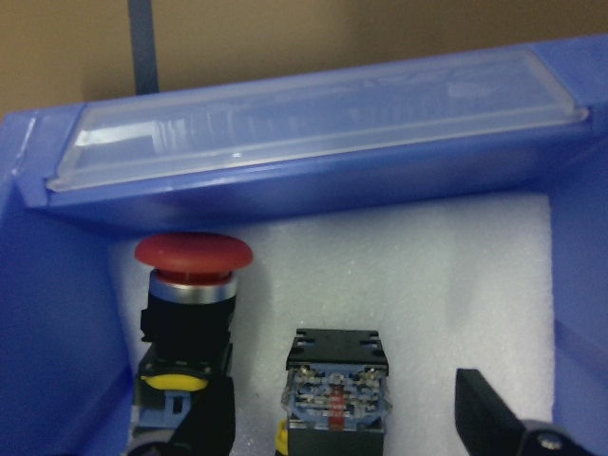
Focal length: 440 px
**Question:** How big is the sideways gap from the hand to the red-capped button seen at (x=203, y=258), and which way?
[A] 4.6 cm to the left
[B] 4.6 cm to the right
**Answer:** A

